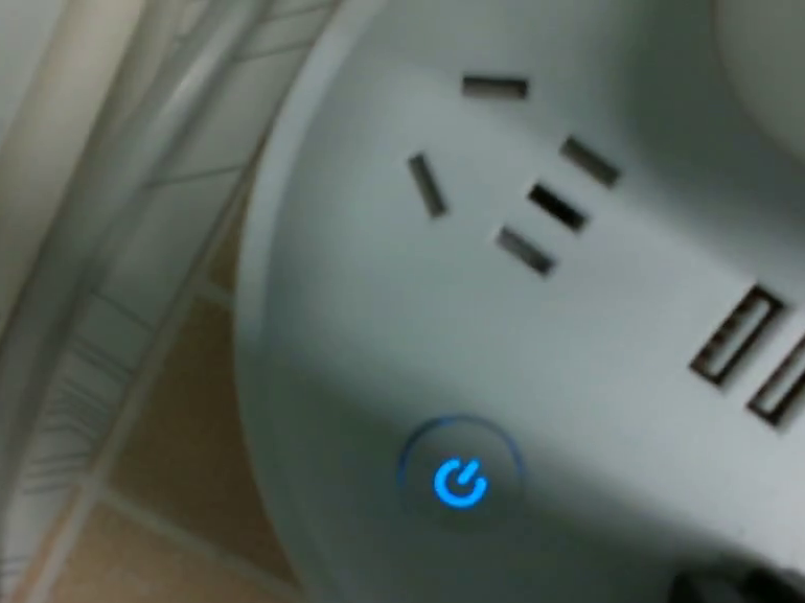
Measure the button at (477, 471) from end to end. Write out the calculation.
True size ≈ 1.6 cm
Edges: (397, 471), (523, 471)
Size in the image = 523 − 397 = 126 px
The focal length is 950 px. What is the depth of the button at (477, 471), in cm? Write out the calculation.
Distance from the camera = focal length × true size ÷ size in the image = 950 × 1.6 ÷ 126 = 12.1 cm
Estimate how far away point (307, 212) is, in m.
0.118
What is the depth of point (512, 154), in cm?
11.3
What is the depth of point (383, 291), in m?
0.118
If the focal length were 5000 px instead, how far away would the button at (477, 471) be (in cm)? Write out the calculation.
Distance from the camera = focal length × true size ÷ size in the image = 5000 × 1.6 ÷ 126 = 63.5 cm
